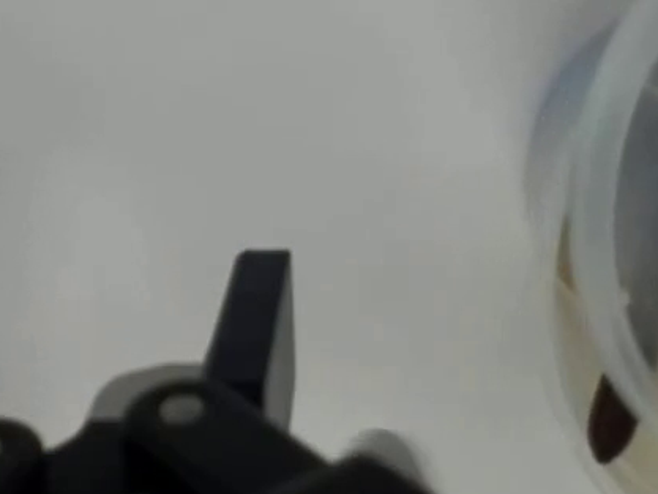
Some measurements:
> How far is point (218,276) from where the picture was taken, in cm?
26.4
> How far does point (213,199) lie from the point of view of this shot, in cm?
25.8
> When you look at this photo, can you tell me which of the two, point (647,193) or point (385,131), is positioned farther away from the camera that took it?
point (385,131)
> Work out how far point (418,333) is from the camera's viewpoint. I need it in cm.
27.0
